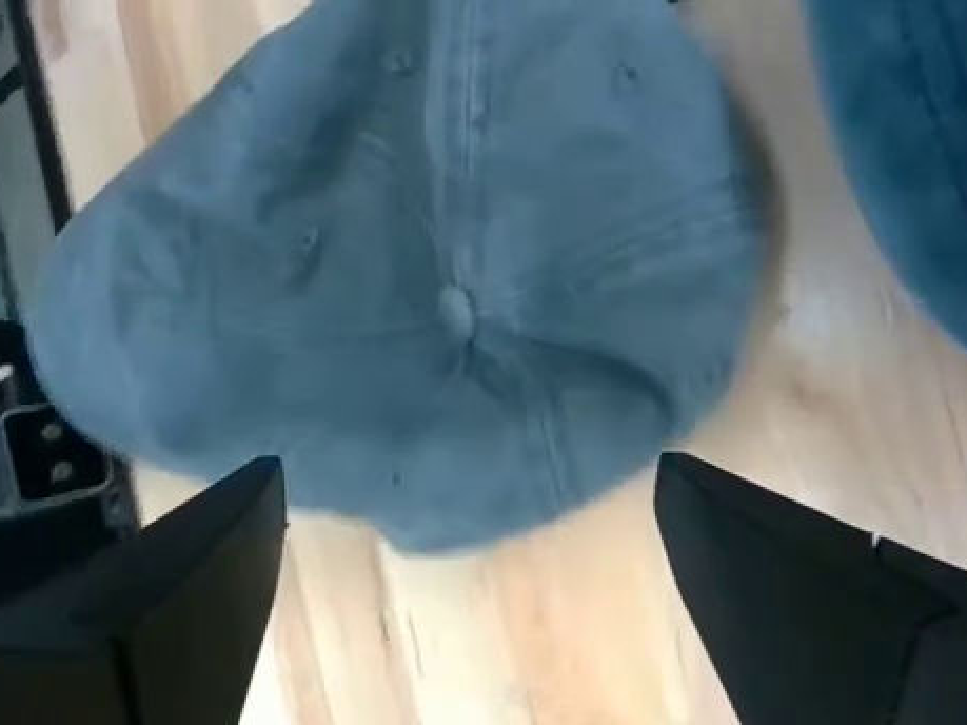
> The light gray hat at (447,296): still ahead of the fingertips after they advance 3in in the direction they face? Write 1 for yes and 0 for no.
1
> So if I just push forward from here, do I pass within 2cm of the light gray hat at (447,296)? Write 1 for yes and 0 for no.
1
